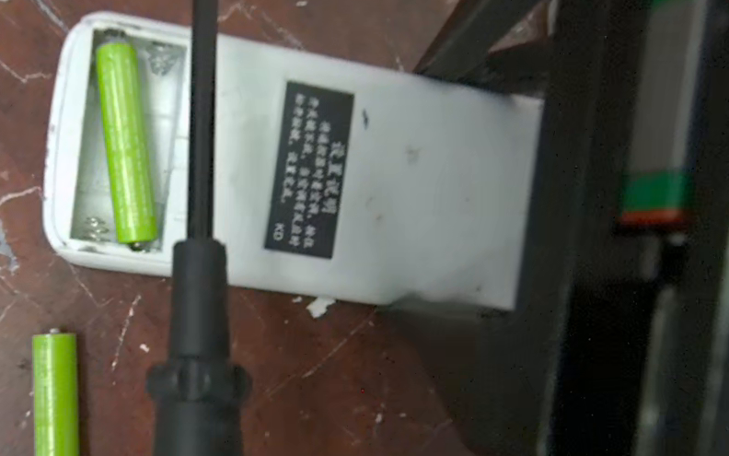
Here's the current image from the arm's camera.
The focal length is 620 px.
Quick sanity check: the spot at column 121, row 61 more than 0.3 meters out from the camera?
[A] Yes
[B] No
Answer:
B
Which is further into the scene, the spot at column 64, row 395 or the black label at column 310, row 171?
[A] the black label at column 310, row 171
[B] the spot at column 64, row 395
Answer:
A
